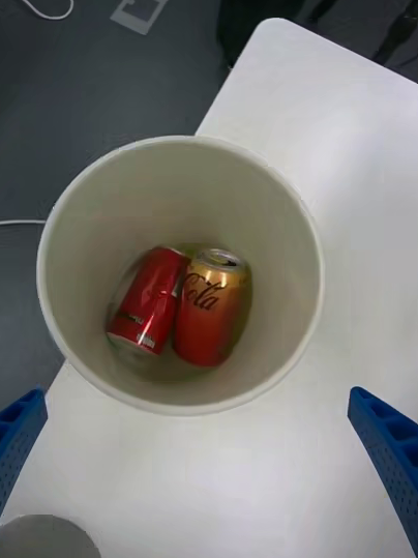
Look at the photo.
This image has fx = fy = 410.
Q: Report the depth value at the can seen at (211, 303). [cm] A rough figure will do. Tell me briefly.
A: The can seen at (211, 303) sits 40 cm from the camera.
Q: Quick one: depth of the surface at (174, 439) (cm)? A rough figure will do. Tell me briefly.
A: The depth of the surface at (174, 439) is 48 cm.
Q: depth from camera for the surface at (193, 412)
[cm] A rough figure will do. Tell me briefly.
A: Looking through the camera, the surface at (193, 412) is about 27 cm away.
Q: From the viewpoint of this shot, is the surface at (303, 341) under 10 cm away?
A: no
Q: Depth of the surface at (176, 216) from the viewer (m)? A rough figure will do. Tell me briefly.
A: Relative to the camera, the surface at (176, 216) sits at a depth of 0.43 m.
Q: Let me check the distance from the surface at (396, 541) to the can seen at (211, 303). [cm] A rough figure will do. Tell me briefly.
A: Straight-line distance, the surface at (396, 541) to the can seen at (211, 303): 37 cm.
